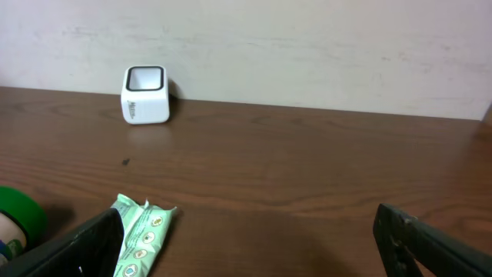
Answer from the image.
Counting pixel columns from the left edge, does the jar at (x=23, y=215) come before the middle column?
Yes.
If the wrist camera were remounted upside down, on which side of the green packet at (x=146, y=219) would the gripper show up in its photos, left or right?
Left.
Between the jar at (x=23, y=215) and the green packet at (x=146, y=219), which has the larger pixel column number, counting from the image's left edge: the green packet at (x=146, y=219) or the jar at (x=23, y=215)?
The green packet.
